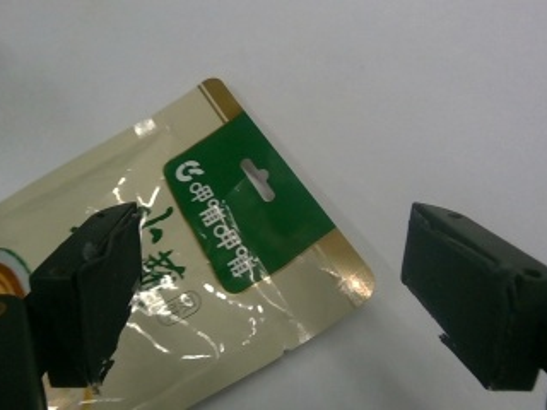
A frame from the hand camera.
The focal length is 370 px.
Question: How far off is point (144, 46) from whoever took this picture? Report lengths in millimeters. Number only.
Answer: 212

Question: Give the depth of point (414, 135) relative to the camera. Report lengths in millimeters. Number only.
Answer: 173

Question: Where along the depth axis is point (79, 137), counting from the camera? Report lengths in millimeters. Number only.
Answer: 187

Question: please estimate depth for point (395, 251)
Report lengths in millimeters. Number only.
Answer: 150

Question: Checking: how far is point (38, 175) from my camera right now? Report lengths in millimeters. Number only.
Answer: 179

